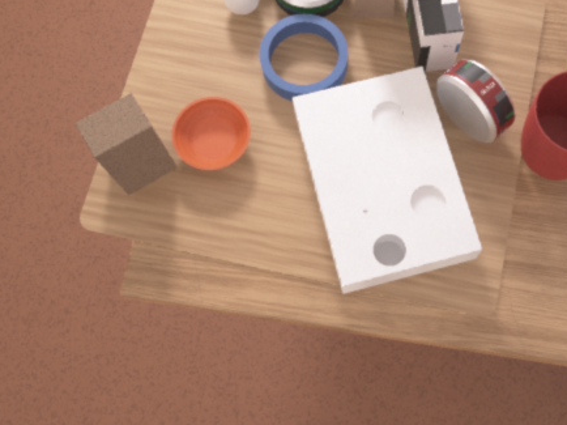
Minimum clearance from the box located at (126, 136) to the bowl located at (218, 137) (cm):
0.7 centimetres
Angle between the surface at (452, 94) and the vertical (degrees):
0 degrees
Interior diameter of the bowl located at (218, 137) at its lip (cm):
7.6 centimetres
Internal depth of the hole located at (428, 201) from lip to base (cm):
0.6 centimetres
